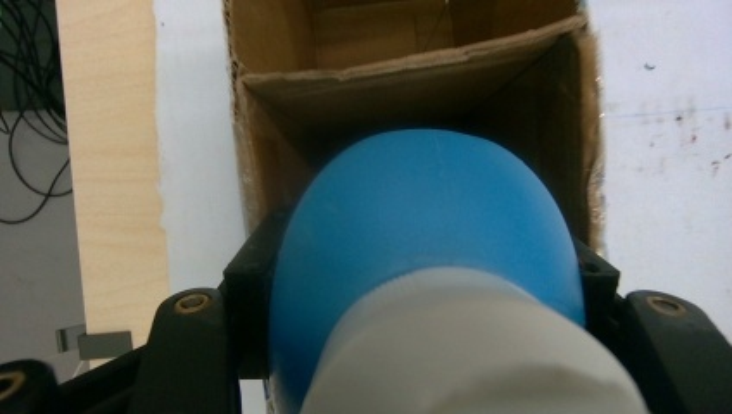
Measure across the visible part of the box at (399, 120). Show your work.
Real size ≈ 10.0 cm
Opposite edges: (235, 120), (598, 120)
Apparent size = 598 − 235 = 363 px
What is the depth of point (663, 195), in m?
0.258
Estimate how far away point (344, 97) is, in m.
0.128
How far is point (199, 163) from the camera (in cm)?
28.1
